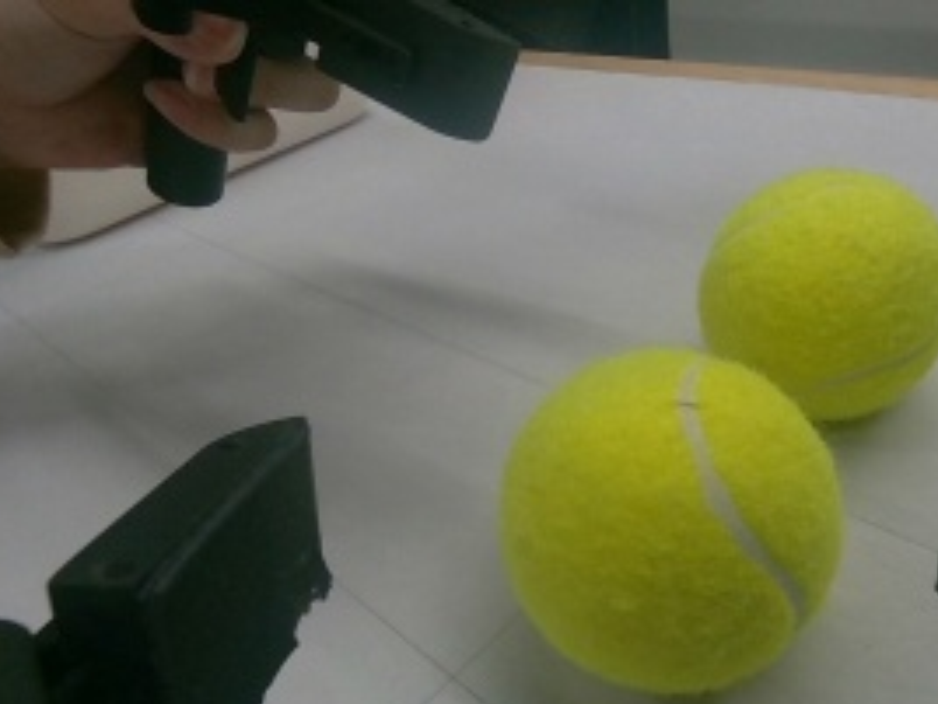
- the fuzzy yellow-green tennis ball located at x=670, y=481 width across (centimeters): 6.1
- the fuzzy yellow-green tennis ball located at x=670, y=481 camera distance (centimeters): 12.4
